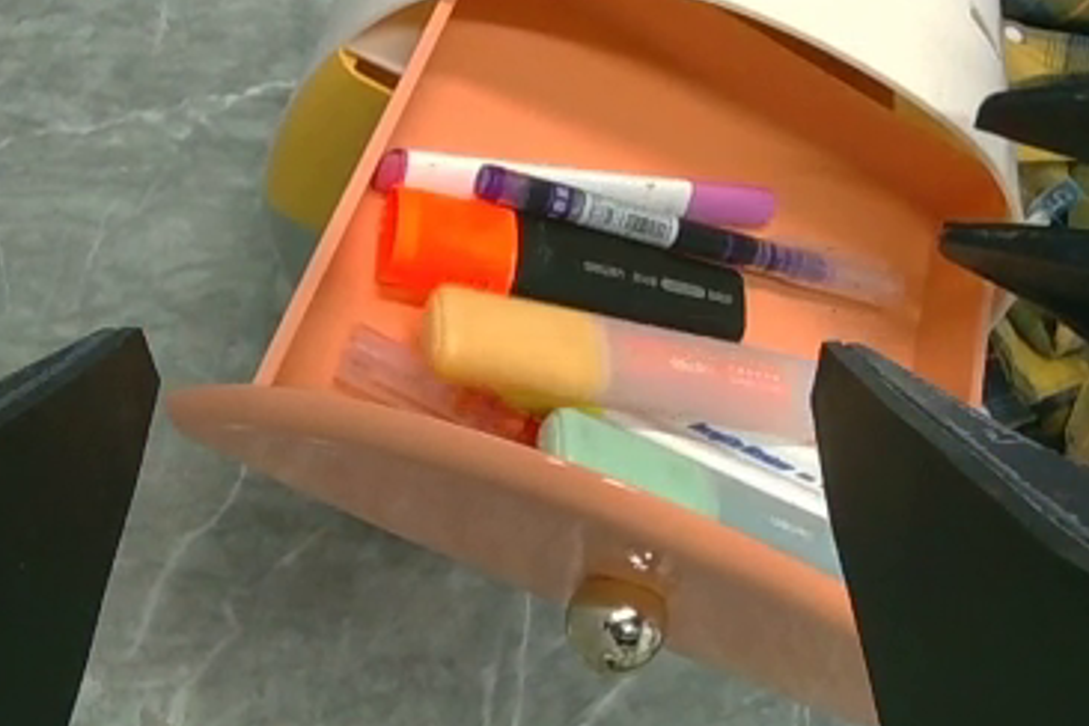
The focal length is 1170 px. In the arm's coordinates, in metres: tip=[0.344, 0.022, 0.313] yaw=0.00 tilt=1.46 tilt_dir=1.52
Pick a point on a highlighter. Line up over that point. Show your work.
Highlighter: pixel (441, 239)
Where the gripper would land: (118, 723)
Gap right in the picture: about 0.032 m
Gap up in the picture: about 0.087 m
Picture right, in the arm's axes = (cos(yaw), sin(yaw)) = (cos(0.00), sin(0.00)) = (1.000, 0.000)
Picture up, in the arm's axes = (-sin(yaw), cos(yaw)) = (0.000, 1.000)
Move = gap right * picture right + gap up * picture up = 0.032 * (1.000, 0.000) + 0.087 * (0.000, 1.000) = (0.032, 0.087) m
Target = tip + move = (0.344, 0.022) + (0.032, 0.087) = (0.376, 0.109) m
Length of the move = sqrt(0.032^2 + 0.087^2) = 0.093 m
Lined up already (within 0.02 m)? 0.093 >= 0.02, so no
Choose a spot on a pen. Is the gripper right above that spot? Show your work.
Pen: pixel (816, 269)
Where the gripper would land: (118, 723)
Gap right in the picture: about 0.150 m
Gap up in the picture: about 0.110 m
Picture right, in the arm's axes = (cos(yaw), sin(yaw)) = (cos(0.00), sin(0.00)) = (1.000, 0.000)
Picture up, in the arm's axes = (-sin(yaw), cos(yaw)) = (0.000, 1.000)
Move = gap right * picture right + gap up * picture up = 0.150 * (1.000, 0.000) + 0.110 * (0.000, 1.000) = (0.150, 0.110) m
Target = tip + move = (0.344, 0.022) + (0.150, 0.110) = (0.494, 0.132) m
Length of the move = sqrt(0.150^2 + 0.110^2) = 0.186 m
Lined up (within 0.02 m)? 0.186 >= 0.02, so no
